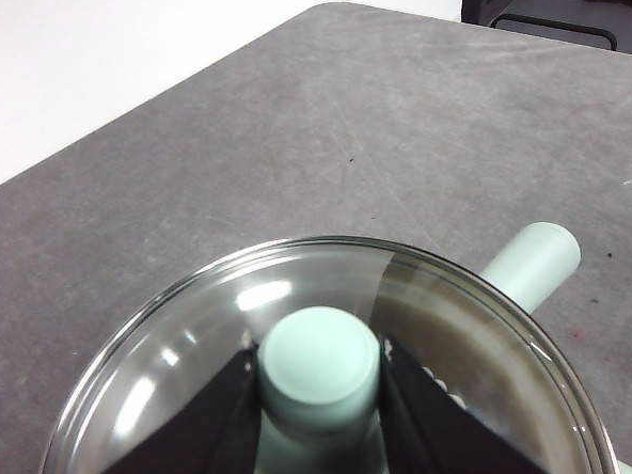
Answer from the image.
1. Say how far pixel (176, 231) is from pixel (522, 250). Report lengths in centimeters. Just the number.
30.1
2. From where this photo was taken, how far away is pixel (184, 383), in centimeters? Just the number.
17.6
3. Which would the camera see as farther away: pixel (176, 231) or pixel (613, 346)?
pixel (176, 231)
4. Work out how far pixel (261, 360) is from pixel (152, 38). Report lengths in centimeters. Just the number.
57.3
